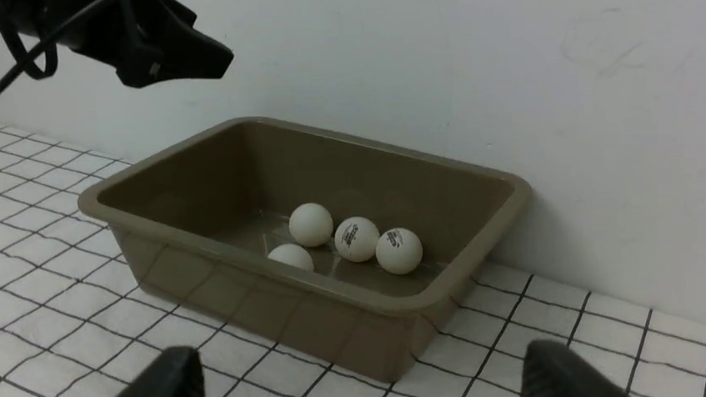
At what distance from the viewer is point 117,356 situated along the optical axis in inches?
19.99

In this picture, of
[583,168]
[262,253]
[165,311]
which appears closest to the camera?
[165,311]

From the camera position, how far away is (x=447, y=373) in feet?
1.67

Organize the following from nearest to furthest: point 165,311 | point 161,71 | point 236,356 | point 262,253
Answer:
point 161,71 < point 236,356 < point 165,311 < point 262,253

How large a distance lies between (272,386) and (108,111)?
47.9cm

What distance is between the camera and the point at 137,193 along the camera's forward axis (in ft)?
2.03

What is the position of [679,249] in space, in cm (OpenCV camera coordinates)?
(25.5, 4.0, 59.8)

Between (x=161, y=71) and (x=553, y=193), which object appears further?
(x=553, y=193)

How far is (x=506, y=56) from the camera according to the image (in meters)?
0.60

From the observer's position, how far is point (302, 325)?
0.51m

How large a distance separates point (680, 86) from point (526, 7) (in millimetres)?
124

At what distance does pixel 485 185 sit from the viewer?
2.042 ft

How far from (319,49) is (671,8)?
294mm

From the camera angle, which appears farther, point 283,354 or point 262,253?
point 262,253

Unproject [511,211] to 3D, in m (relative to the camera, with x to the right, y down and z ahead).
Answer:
(0.119, 0.010, 0.571)

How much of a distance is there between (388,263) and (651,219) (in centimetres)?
21.0

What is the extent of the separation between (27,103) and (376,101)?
0.46 meters

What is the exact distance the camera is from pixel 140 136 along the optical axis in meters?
0.84

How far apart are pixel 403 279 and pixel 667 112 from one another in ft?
0.77

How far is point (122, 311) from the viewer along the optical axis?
21.65 inches

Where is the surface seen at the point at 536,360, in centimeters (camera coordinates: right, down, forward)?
(2.7, 2.4, 11.1)

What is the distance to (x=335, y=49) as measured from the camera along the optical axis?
67.5 centimetres

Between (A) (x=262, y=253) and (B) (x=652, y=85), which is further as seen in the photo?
(A) (x=262, y=253)
